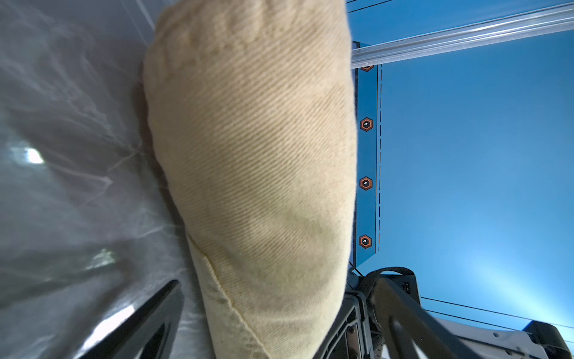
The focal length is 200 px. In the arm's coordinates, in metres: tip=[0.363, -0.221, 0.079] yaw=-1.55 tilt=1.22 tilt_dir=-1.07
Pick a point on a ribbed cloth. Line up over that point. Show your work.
Ribbed cloth: pixel (248, 83)
Going straight down, the gripper lands at: (250, 282)
Error right in the image ≈ -0.038 m
Error up in the image ≈ 0.076 m
Image right, in the arm's axes = (cos(yaw), sin(yaw)) = (cos(-1.55), sin(-1.55)) = (0.021, -1.000)
Image up, in the arm's axes = (-sin(yaw), cos(yaw)) = (1.000, 0.021)
Move = error right × image right + error up × image up = -0.038 × (0.021, -1.000) + 0.076 × (1.000, 0.021) = (0.075, 0.040) m
New position = tip + move = (0.363, -0.221) + (0.075, 0.040) = (0.438, -0.181) m
Length of the move = √(0.075² + 0.040²) = 0.085 m
Already lined up (within 0.02 m)? 0.085 ≥ 0.02, so no
